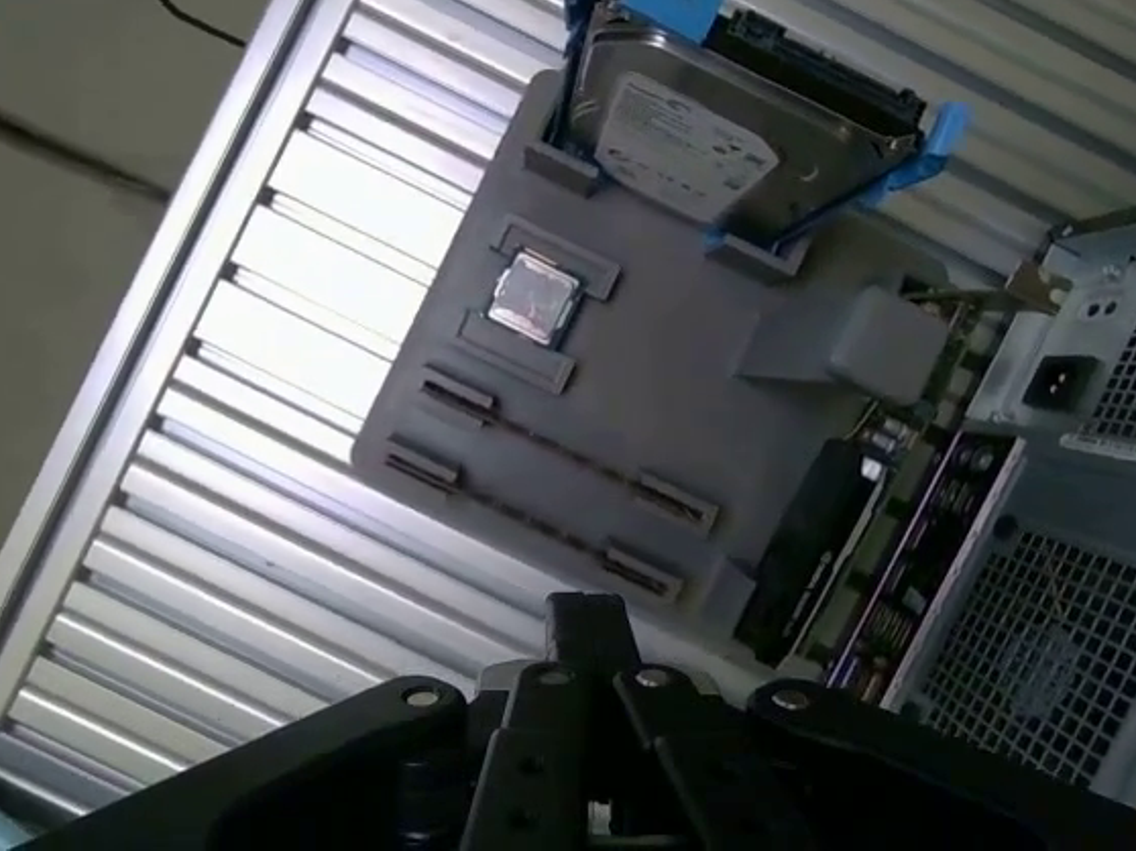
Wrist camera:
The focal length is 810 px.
**width check, the processor chip vs 20 mm: is it wider
Format: JSON**
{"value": true}

**Tell me the distance from the viewpoint to the processor chip. (Unit: millimetres) Format: JSON**
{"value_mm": 358}

